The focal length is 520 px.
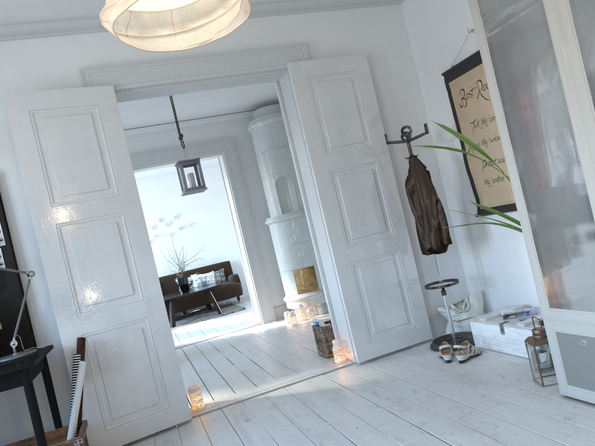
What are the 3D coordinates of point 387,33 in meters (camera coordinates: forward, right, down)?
(4.26, 0.75, -1.64)

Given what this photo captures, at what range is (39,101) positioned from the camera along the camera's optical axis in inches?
129

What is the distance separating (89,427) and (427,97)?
3484mm

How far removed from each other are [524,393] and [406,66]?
2755 mm

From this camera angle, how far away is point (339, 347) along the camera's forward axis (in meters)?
4.04

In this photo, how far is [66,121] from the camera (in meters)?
3.34

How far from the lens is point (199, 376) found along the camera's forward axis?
478 centimetres

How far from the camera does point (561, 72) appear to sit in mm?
2130

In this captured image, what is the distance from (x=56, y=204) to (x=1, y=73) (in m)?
0.95

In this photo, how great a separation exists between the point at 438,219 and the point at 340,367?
52.6 inches

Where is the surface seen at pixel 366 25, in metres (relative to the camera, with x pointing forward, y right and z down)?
(4.20, 0.57, -1.69)

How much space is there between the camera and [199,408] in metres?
3.67

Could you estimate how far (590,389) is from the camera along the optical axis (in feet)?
7.77

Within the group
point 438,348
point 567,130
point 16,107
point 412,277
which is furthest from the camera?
point 567,130

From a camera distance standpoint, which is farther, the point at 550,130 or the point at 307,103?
the point at 550,130

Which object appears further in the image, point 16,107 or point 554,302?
point 554,302

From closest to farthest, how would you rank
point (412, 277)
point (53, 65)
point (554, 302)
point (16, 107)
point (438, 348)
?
point (16, 107) → point (53, 65) → point (438, 348) → point (412, 277) → point (554, 302)

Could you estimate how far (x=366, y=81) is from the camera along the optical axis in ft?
13.4

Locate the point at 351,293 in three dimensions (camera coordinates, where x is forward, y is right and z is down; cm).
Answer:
(390, 41, 46)

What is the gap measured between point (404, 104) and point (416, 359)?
2.05 m

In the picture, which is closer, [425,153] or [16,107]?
[16,107]

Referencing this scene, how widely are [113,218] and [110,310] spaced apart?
61 cm

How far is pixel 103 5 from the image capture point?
11.0 feet
